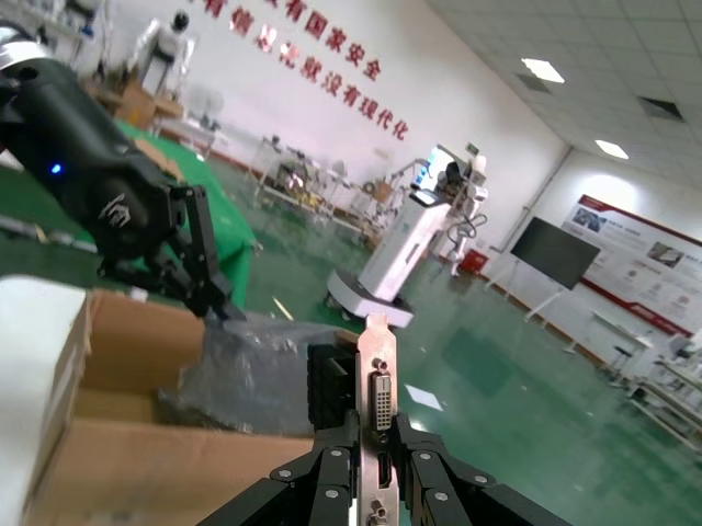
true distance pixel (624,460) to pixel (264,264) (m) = 3.6
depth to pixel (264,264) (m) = 3.6
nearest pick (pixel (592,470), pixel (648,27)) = pixel (592,470)
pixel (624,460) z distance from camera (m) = 3.7
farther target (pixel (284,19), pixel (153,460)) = pixel (284,19)
